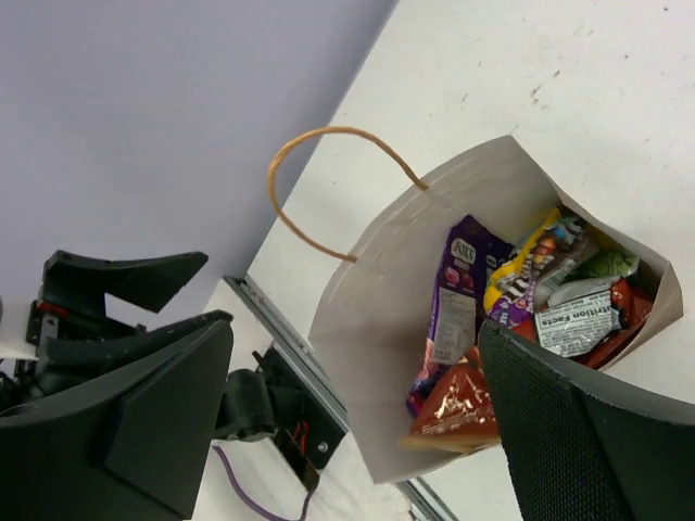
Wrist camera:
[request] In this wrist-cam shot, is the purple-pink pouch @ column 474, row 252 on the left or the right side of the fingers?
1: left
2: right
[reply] 2
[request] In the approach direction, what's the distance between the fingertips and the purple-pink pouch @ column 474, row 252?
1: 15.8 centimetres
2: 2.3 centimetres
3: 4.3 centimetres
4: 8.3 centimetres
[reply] 1
